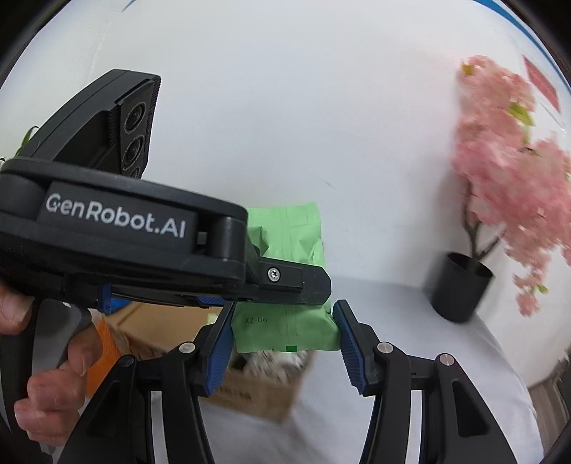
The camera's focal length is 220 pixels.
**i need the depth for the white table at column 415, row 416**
~15.9 centimeters.

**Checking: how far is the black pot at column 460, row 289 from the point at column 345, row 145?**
~33.3 centimeters.

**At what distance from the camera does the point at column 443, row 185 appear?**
~33.7 centimeters.

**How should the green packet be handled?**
Grip gently, without crushing it.

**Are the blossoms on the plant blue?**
No, the blossoms are pink.

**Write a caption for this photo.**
A black gripper holds a green packet above a white table with a box and a pink blossom plant.

